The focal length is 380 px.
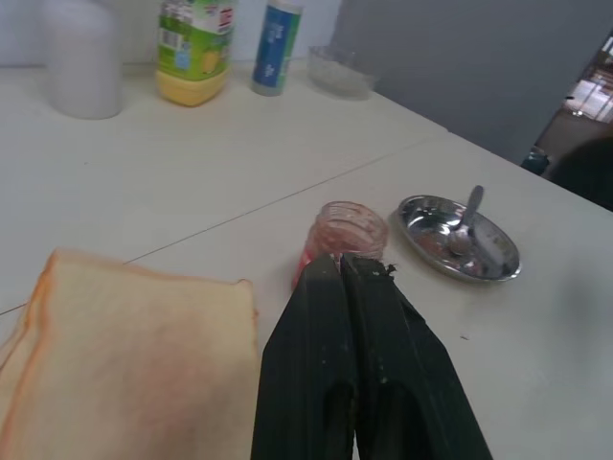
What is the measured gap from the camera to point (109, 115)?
1.498 feet

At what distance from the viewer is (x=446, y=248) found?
41.8 cm

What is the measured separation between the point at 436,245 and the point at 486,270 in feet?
0.18

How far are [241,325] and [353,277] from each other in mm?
172

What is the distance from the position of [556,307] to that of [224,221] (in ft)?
1.16

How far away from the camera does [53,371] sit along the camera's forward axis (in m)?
0.18

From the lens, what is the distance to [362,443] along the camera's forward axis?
0.06 metres

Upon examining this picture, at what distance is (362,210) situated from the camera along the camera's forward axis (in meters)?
0.29

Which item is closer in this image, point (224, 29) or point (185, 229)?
point (185, 229)

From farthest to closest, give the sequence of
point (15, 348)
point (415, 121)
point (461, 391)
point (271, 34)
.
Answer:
1. point (415, 121)
2. point (271, 34)
3. point (15, 348)
4. point (461, 391)

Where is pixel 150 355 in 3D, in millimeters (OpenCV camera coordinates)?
(-82, 62, 200)

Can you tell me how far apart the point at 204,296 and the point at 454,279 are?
0.851ft

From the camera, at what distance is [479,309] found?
364 mm

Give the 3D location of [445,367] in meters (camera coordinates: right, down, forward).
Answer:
(0.023, 0.022, 0.063)

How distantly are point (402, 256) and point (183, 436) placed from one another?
27.9 cm

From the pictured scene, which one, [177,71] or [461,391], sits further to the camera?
[177,71]

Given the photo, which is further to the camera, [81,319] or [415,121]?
[415,121]

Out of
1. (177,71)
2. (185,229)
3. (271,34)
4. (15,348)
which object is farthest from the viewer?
(271,34)

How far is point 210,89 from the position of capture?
0.56 metres

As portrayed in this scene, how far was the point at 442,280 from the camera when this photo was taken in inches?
15.03

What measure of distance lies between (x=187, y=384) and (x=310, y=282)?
0.489ft

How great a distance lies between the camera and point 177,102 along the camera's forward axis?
1.718 feet

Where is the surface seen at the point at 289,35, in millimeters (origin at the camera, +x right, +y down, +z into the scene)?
(-27, -321, 604)
